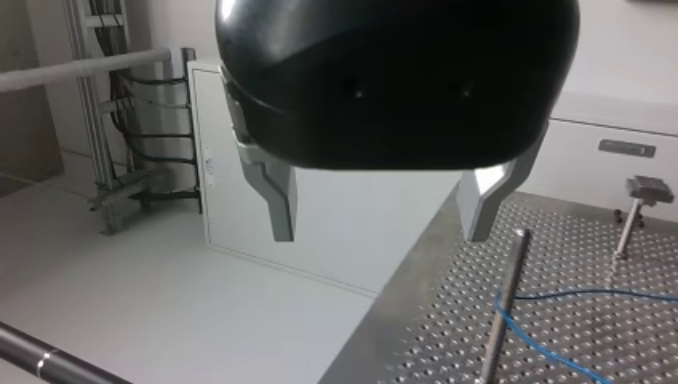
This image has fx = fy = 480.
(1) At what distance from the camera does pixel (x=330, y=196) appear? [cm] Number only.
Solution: 157.3
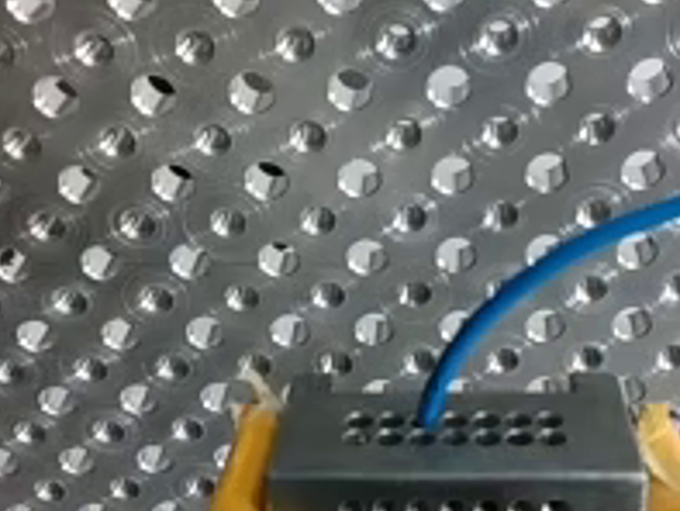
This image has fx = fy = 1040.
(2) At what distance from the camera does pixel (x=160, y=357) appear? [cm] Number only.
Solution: 25.4
